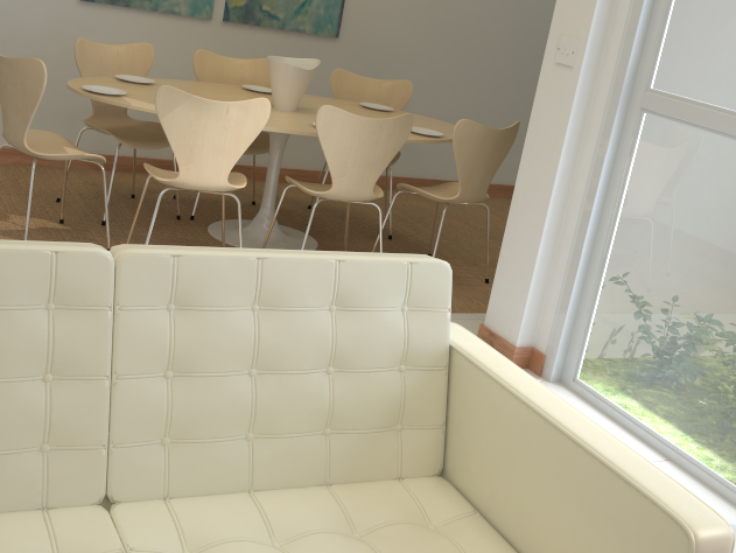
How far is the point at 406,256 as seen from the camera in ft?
7.76

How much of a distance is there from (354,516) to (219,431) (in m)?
0.33

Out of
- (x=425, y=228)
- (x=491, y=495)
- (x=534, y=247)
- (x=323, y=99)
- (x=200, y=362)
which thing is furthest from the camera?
(x=425, y=228)

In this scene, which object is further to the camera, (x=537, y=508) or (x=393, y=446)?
(x=393, y=446)

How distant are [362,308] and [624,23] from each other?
226 cm

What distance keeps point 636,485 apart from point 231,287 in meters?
0.88

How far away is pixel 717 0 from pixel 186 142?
7.35 feet

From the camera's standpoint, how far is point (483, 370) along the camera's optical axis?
2272 millimetres

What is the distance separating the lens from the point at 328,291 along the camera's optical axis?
2.23 m

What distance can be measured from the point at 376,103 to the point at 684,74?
111 inches

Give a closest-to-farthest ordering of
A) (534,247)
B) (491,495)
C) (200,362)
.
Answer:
(200,362)
(491,495)
(534,247)

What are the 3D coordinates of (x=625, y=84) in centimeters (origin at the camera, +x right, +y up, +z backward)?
(100, 75, -401)

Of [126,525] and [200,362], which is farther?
[200,362]

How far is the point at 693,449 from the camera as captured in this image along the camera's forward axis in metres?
3.75

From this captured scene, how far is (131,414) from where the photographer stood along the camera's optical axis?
203 centimetres

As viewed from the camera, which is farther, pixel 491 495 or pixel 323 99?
pixel 323 99

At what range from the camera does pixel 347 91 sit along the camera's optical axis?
6338mm

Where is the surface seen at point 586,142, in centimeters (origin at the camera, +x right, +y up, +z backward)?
(89, 54, -419)

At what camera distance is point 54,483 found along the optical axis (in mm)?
1974

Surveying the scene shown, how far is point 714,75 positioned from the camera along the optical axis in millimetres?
3686

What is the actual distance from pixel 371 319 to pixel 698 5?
219cm

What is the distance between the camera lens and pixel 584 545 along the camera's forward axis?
197 centimetres

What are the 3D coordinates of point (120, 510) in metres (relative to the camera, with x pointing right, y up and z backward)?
(-0.48, -0.45, -2.01)
